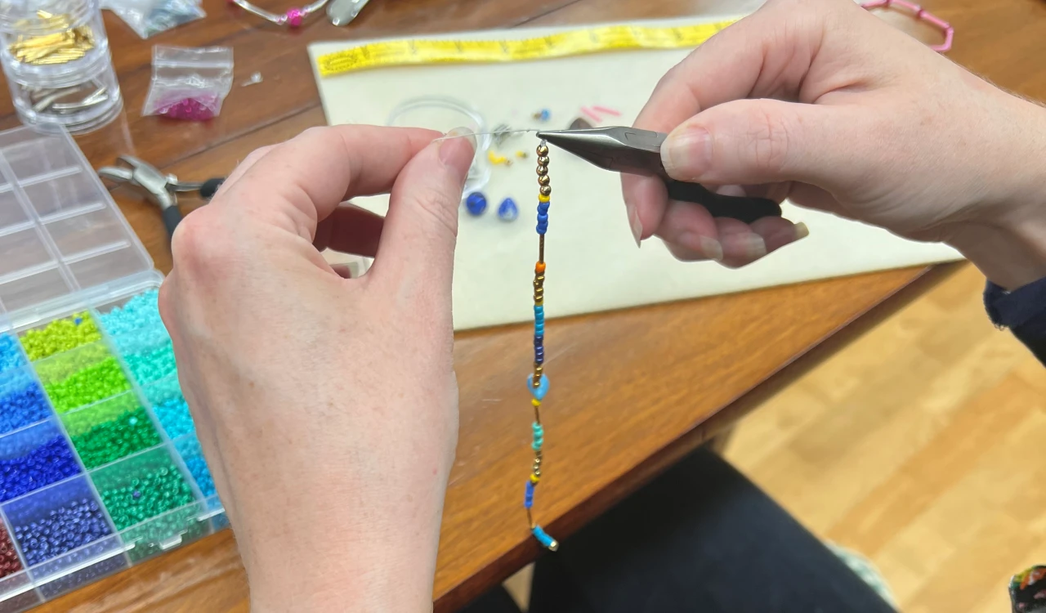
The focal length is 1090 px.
How far back from the lens is the yellow measuring tape?
0.685 metres

Is the spot at pixel (841, 248) nearer to the camera than the spot at pixel (431, 41), or the other way round?
the spot at pixel (841, 248)

Under 0.45 metres from the camera, the white bead mat? (Y/N)
N

how far is it the spot at pixel (431, 41) to the yellow measuring tape @ (514, 47)
0.052 metres

The spot at pixel (6, 370): more than 0.65 metres from the lens or not? (Y/N)
N

